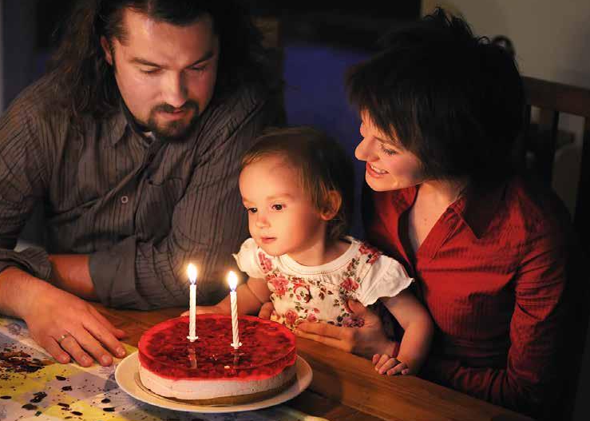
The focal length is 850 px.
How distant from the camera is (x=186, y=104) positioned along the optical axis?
79.6 inches

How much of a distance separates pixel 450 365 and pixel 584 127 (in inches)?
23.3

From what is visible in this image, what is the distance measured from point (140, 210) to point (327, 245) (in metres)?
0.54

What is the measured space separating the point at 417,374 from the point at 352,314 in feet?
0.61

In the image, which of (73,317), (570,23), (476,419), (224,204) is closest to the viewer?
(476,419)

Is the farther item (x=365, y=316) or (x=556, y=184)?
(x=556, y=184)

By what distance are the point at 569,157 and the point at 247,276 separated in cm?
119

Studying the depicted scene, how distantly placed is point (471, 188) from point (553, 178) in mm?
1135

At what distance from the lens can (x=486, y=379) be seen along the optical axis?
5.83 feet

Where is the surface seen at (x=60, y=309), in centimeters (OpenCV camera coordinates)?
(-48, 20, 174)

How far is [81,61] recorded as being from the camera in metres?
2.18

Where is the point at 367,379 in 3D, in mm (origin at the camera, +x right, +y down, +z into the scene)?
(134, 313, 1569)

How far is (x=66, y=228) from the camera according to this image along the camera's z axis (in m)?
2.23

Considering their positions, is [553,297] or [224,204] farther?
[224,204]

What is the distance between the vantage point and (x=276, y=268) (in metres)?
1.88

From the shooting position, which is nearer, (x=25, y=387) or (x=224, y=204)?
(x=25, y=387)

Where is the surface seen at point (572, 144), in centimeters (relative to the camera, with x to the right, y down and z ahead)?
(88, -21, 267)

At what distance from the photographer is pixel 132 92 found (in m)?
2.05

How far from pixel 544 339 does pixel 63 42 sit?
142cm

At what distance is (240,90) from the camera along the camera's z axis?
218cm

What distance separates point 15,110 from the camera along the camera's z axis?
2.11 meters

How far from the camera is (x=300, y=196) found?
1780 millimetres

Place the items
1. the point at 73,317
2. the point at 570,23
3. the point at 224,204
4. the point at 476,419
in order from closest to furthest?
1. the point at 476,419
2. the point at 73,317
3. the point at 224,204
4. the point at 570,23
